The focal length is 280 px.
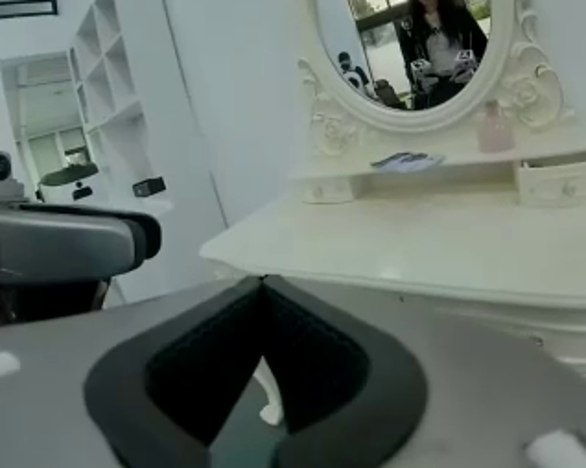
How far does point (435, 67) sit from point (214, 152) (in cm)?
97.0

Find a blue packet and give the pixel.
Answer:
(406,161)

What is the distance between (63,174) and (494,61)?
109.28 inches

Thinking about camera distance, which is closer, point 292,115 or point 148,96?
point 292,115

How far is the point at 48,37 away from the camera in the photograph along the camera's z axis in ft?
5.89

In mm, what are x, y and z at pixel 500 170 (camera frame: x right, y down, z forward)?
(478, -113, 562)

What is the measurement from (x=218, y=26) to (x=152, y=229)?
106.4cm

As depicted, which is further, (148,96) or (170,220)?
(170,220)

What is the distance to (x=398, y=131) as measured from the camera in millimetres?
668

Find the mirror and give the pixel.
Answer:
[410,19]

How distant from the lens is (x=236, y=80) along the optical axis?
3.013ft

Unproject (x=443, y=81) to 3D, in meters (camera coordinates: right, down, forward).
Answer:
(0.384, -0.346, 0.576)

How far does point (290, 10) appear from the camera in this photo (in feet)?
2.15

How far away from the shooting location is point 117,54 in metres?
0.99

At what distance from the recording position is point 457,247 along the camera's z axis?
450 mm

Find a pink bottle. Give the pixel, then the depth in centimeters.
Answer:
[492,128], 48.5 centimeters

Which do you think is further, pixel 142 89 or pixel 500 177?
pixel 142 89

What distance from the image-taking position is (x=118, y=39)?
2.870 ft

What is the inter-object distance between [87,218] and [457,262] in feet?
1.54

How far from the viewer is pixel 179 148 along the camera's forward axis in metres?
1.15
